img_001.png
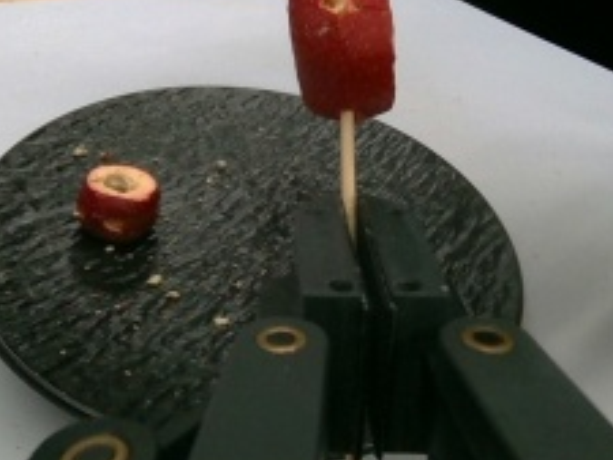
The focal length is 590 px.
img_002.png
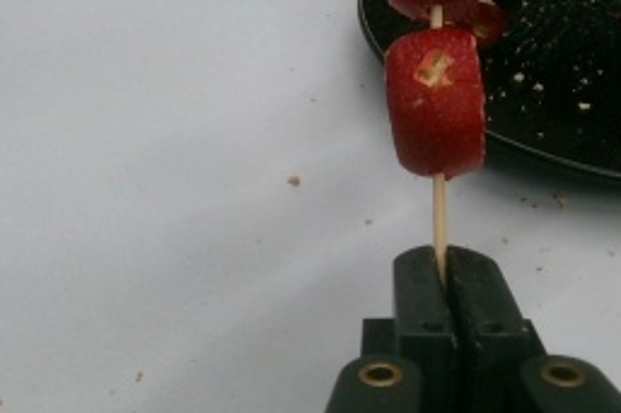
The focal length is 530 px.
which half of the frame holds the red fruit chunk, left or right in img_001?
Left

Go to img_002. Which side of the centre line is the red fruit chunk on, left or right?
Right

